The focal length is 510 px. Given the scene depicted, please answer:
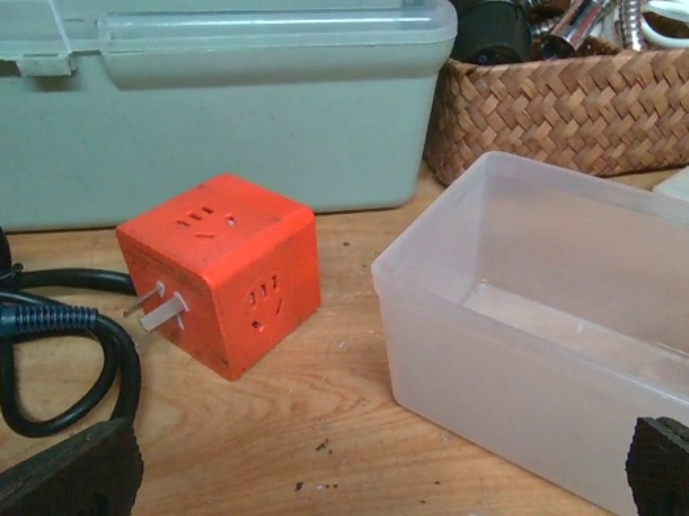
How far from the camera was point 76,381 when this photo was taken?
0.226 m

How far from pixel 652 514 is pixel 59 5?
0.279m

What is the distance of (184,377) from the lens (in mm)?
225

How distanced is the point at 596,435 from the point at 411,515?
68mm

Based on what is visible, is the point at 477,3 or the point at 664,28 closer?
the point at 477,3

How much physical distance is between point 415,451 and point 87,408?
131 mm

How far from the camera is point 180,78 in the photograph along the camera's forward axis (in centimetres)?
24.9

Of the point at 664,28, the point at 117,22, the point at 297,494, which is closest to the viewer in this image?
the point at 297,494

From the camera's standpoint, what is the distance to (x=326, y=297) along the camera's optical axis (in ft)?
0.864

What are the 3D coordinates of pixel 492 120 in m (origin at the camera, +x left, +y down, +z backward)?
(-0.089, -0.083, -0.304)

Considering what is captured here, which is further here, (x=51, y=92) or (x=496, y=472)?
(x=51, y=92)

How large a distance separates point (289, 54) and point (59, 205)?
0.521 feet

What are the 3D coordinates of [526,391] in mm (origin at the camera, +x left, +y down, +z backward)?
(-57, 42, -156)

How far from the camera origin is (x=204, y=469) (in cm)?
19.0

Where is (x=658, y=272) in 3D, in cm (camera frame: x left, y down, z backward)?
(-13.9, 0.6, -21.7)

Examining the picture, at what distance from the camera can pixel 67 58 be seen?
0.775 ft

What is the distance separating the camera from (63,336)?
0.807 ft

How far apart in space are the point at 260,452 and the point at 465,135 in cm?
21.6

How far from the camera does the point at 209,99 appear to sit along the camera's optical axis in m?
0.259

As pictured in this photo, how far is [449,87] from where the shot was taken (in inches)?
11.88

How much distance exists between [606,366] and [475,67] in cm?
20.7

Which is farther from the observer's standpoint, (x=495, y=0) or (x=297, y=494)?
(x=495, y=0)

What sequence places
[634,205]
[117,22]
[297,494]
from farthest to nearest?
[117,22] > [634,205] > [297,494]
